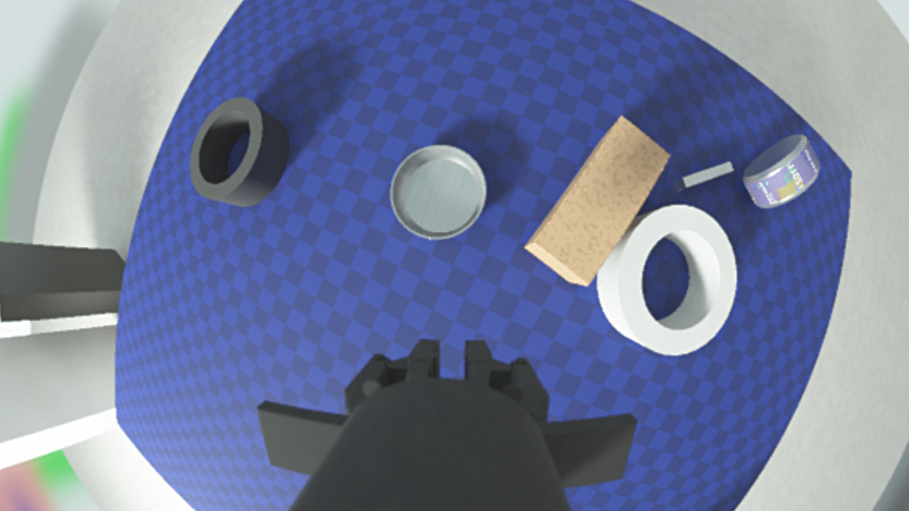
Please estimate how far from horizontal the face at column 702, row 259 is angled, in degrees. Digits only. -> 90
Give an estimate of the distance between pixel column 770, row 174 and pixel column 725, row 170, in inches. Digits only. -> 1.9
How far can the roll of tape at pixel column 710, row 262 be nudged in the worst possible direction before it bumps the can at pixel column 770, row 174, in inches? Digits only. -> 2.8
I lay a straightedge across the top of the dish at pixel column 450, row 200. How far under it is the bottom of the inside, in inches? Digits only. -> 0.7
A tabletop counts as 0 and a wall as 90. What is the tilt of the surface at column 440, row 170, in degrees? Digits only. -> 0
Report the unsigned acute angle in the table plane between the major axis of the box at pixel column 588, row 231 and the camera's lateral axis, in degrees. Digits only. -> 52
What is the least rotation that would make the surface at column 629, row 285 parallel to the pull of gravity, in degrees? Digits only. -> 90
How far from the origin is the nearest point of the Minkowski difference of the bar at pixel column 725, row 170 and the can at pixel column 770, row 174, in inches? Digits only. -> 0.6
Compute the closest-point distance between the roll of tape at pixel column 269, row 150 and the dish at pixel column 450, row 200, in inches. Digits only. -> 5.0
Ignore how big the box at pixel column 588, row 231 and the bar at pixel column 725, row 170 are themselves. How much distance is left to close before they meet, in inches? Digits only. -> 1.4
